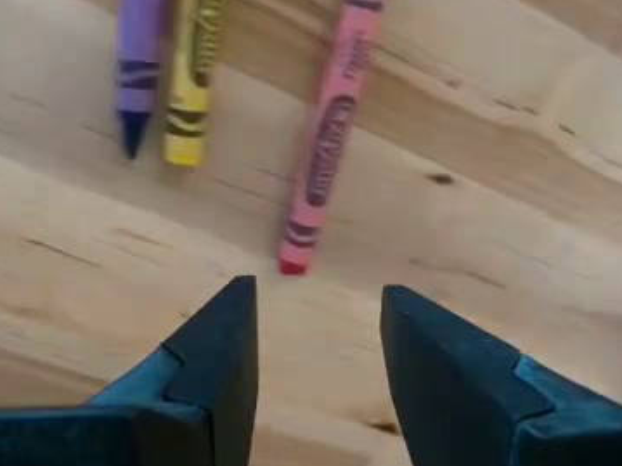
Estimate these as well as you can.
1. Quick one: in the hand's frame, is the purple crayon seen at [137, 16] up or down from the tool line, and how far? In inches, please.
The up/down move of the end effector in its own frame that lines it up with the purple crayon seen at [137, 16] is 2.0 inches up.
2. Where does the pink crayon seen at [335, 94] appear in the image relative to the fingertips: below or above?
The pink crayon seen at [335, 94] appears above the fingertips in the image.
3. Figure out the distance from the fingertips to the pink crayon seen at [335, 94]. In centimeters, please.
It measures 5.2 centimeters.
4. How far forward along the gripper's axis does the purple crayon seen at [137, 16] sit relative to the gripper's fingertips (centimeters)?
Still 3.5 centimeters.
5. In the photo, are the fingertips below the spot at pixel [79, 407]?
No.
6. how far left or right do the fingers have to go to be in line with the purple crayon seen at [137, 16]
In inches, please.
1.7 inches to the left or so.
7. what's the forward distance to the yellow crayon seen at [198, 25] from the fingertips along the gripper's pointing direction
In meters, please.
0.035 meters in the pointing direction.
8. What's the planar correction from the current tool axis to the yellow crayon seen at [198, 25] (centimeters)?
It's 2.9 centimeters to the left and 5.0 centimeters up in the gripper's frame.
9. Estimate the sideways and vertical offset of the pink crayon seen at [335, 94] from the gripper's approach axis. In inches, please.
To line the gripper up with the pink crayon seen at [335, 94] in its own frame, it should move 0.1 inches to the right and 1.3 inches up.
